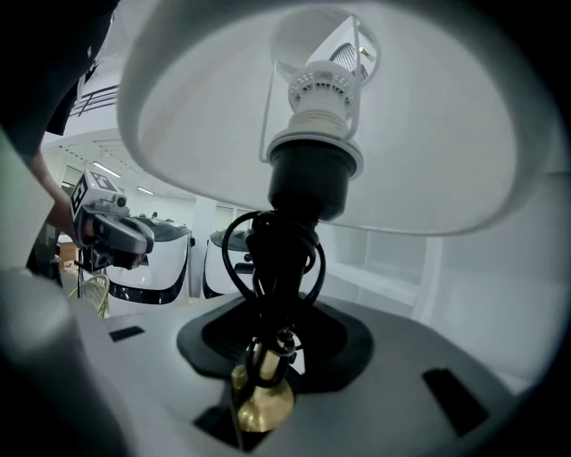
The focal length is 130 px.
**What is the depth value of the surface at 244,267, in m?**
~0.818 m

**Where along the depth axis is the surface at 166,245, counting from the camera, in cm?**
~63.3 cm

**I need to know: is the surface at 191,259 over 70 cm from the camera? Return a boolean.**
True

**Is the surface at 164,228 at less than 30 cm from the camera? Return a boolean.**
False

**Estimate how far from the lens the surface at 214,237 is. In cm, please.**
~85.6 cm

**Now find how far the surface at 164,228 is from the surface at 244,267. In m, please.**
~0.554 m

